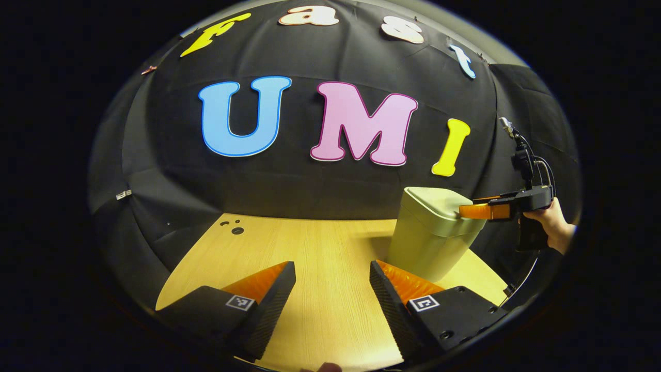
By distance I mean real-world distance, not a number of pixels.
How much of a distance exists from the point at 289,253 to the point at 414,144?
1.981 feet

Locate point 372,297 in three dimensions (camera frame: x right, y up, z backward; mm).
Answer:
(108, -320, -344)

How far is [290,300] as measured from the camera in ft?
1.04

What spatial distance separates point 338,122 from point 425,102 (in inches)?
13.18

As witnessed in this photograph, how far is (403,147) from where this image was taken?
51.0 centimetres

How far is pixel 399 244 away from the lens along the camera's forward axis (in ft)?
1.37

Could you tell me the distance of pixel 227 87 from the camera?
1.145ft

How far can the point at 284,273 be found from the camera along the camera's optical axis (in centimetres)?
11.8

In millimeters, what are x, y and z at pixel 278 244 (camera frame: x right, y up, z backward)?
(-184, -213, -530)

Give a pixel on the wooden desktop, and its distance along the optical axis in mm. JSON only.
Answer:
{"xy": [310, 248], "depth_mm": 532}

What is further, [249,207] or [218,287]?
[249,207]

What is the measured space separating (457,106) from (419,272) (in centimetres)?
68.1

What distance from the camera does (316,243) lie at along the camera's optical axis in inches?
22.12

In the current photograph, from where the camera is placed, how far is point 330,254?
1.669ft

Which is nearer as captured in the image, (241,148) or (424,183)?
(241,148)

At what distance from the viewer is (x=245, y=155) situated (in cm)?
48.5

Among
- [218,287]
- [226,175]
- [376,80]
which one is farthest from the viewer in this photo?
[226,175]

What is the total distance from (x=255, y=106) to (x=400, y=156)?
51.0cm

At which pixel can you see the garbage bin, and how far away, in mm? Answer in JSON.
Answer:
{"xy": [431, 235], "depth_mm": 286}
